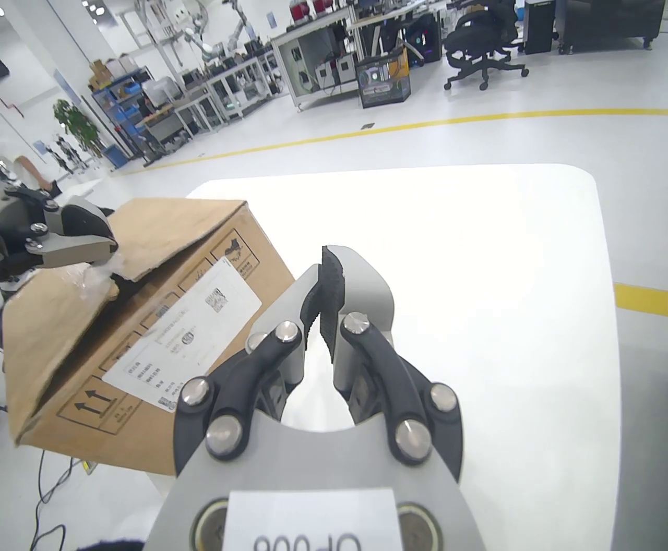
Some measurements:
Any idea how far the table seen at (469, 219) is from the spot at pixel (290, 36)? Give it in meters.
3.83
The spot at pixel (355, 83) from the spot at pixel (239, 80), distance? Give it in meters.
2.84
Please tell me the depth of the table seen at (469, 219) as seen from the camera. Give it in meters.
0.34
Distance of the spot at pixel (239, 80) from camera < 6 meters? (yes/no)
Yes.
